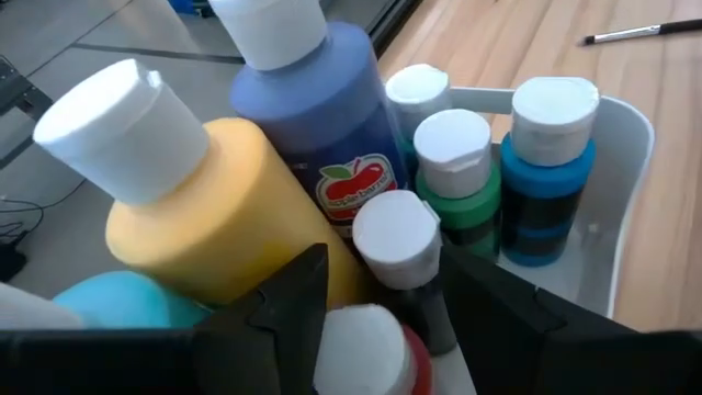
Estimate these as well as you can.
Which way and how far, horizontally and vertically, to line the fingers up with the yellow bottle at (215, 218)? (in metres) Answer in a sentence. In the wrist camera view, aligning the jaws with the yellow bottle at (215, 218) takes a move of 0.041 metres to the left and 0.025 metres up.
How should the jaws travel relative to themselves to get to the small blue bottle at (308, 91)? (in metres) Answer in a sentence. The hand-frame displacement from the fingertips to the small blue bottle at (308, 91) is 0.023 metres to the left, 0.050 metres up and 0.009 metres forward.
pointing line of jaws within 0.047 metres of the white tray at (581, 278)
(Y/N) N
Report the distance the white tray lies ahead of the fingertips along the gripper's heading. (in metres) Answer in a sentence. Measured along the approach axis, the fingertips are short of the white tray by 0.058 metres.
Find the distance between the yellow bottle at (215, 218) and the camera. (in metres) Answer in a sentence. The photo places the yellow bottle at (215, 218) at a depth of 0.078 metres.
